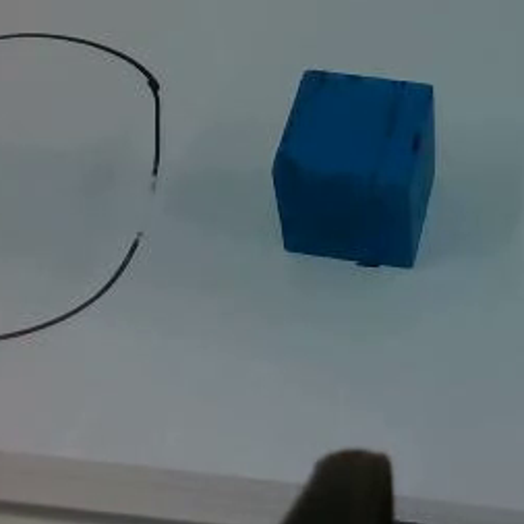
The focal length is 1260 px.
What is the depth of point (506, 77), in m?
0.530
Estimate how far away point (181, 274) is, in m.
0.465
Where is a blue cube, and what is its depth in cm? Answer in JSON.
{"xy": [355, 158], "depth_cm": 43.4}
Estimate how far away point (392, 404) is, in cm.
42.9
